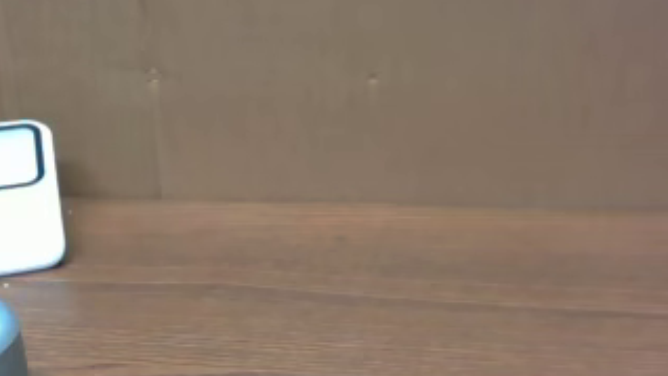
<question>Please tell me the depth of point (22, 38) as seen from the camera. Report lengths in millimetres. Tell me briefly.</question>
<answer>Close to 584mm.</answer>
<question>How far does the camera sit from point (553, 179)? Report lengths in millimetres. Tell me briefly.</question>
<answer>It's about 625mm away.</answer>
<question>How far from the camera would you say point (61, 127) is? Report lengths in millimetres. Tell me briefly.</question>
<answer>About 615mm.</answer>
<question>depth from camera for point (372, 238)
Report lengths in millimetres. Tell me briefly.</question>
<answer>It's 572mm away.</answer>
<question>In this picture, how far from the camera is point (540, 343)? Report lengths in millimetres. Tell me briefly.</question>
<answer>It's 442mm away.</answer>
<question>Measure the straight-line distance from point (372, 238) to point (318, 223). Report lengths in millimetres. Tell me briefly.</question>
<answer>roughly 52mm</answer>
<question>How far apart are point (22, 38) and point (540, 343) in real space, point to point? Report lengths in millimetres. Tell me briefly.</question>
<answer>My estimate is 488mm.</answer>
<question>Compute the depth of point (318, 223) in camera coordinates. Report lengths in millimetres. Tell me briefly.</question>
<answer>Roughly 595mm from the viewpoint.</answer>
